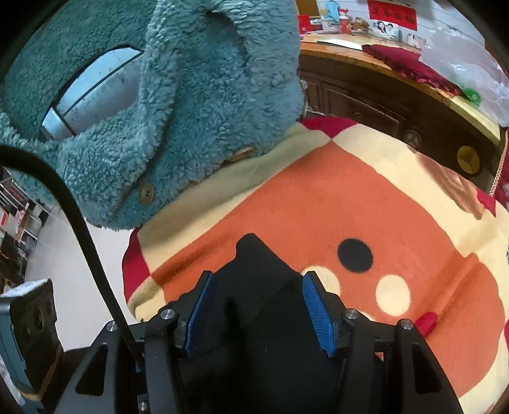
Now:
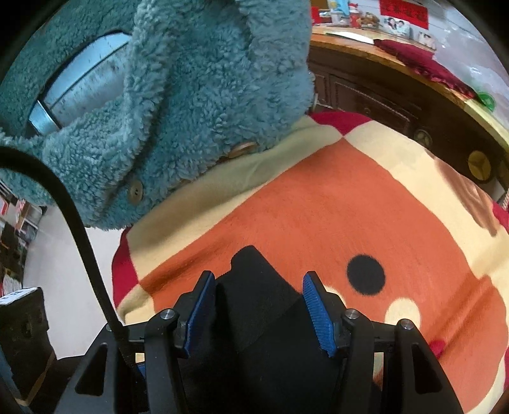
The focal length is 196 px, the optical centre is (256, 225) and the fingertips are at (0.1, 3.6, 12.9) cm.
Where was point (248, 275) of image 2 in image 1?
[250, 264]
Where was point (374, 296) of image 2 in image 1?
[364, 273]
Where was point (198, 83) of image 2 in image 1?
[203, 97]
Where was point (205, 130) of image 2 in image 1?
[210, 137]
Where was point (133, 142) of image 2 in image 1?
[148, 147]
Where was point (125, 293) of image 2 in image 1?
[135, 287]
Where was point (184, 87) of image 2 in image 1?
[190, 99]
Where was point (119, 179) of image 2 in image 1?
[134, 180]
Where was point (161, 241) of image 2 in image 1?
[170, 237]
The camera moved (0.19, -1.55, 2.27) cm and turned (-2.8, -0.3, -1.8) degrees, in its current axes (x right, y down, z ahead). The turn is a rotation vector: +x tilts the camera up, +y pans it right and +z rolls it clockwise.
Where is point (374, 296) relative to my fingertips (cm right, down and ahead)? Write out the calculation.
In image 1: (364, 273)
Lens distortion: too large to triangulate
Depth by eye: about 11.5 cm
Right of the camera: about 8.5 cm
Down from the camera: about 5.0 cm
From the fingertips = (right, down, depth) - fingertips = (8.5, 5.0, 11.5) - (0.1, 3.6, 12.9) = (8.4, 1.4, -1.4) cm
Is that point where the fingertips would close? no
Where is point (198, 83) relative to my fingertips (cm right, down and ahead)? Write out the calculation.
In image 1: (203, 97)
Lens distortion: too large to triangulate
Depth by eye: about 12.5 cm
Right of the camera: about -4.7 cm
Down from the camera: about -11.7 cm
From the fingertips = (right, down, depth) - fingertips = (-4.7, -11.7, 12.5) - (0.1, 3.6, 12.9) = (-4.8, -15.3, -0.4) cm
Is that point where the fingertips would close? no
